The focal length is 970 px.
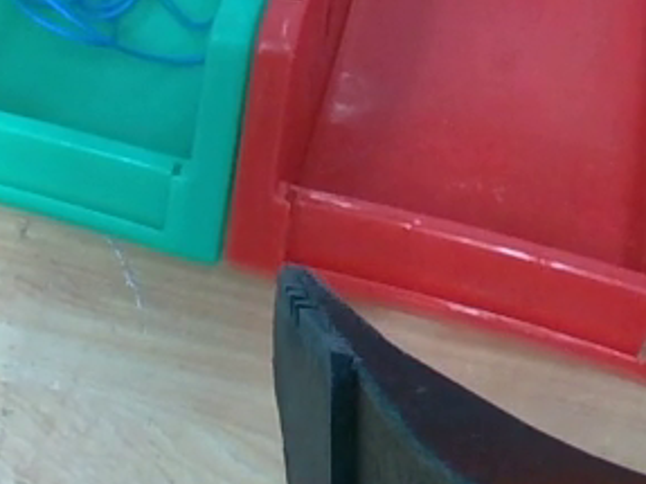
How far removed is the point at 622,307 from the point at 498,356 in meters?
0.047

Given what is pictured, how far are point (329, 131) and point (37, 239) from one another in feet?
0.311

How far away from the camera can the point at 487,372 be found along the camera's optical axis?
0.279m

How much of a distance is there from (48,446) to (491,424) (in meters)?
0.205

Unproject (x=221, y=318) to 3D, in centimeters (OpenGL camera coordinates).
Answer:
(-3.0, -2.2, -28.2)

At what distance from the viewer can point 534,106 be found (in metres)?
0.298

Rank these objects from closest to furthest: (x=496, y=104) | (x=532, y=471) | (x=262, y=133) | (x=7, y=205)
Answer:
(x=532, y=471) → (x=262, y=133) → (x=7, y=205) → (x=496, y=104)

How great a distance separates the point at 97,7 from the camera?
30.5 cm

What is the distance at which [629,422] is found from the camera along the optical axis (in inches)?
10.86

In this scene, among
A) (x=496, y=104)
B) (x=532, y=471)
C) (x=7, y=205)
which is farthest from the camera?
(x=496, y=104)

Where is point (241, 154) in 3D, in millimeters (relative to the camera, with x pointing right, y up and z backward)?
(-20, 22, -236)

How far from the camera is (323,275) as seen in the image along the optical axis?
0.826ft

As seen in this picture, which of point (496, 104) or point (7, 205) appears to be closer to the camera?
point (7, 205)

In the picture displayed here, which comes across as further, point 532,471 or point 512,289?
point 512,289

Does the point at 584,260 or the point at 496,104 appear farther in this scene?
the point at 496,104

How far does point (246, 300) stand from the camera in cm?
28.3

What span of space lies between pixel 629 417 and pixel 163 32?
0.175m

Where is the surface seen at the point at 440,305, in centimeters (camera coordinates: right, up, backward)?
(2.8, -1.5, -25.3)

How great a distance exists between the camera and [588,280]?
9.47 inches

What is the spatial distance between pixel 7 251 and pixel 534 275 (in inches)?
5.97

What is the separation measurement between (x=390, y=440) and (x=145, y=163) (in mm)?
174

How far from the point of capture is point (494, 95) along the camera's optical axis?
29.9 centimetres

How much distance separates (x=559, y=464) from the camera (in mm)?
81
